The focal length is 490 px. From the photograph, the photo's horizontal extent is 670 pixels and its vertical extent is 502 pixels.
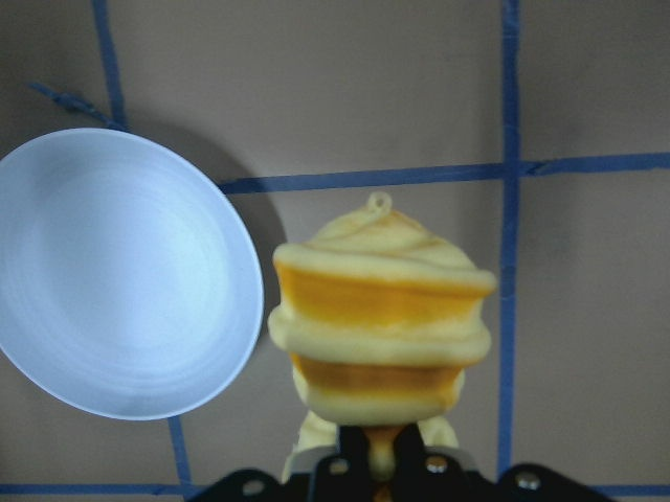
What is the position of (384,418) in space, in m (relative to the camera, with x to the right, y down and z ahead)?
(0.012, 0.043, 0.123)

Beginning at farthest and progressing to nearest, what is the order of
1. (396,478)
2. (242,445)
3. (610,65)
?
(242,445) > (610,65) > (396,478)

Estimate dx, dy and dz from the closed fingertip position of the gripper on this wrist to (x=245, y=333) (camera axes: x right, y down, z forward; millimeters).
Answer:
(-73, -3, 163)

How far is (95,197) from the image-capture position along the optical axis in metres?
0.325

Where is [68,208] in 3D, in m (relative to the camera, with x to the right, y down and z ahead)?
(-0.181, -0.029, 0.328)

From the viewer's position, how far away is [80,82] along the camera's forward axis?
308mm

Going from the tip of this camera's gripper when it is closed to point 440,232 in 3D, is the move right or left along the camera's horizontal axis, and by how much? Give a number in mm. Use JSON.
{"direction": "right", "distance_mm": 55}

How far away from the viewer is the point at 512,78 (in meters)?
0.287

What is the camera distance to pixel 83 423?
38.0 cm

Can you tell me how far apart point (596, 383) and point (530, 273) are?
0.095 metres

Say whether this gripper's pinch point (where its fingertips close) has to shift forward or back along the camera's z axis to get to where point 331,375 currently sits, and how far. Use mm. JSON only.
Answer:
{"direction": "back", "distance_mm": 38}

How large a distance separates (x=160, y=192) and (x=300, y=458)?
9.42 inches

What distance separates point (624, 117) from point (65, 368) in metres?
0.404

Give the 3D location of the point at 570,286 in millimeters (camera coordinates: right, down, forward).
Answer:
(152, 23, 319)

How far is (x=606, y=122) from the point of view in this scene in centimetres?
28.9

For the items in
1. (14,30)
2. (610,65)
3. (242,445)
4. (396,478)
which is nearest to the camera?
(396,478)

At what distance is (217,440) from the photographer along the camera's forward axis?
37.4cm

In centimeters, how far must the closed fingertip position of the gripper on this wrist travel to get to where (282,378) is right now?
20.5

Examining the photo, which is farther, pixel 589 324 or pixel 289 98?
pixel 589 324

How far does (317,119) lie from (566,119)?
0.150 metres

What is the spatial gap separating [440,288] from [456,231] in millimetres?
200

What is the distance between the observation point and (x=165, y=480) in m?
0.389

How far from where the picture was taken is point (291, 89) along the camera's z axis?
29.8 cm

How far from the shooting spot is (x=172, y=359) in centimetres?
35.0

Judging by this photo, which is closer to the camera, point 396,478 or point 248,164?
point 396,478

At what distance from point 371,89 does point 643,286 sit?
0.216 m

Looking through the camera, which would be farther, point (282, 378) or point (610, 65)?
point (282, 378)
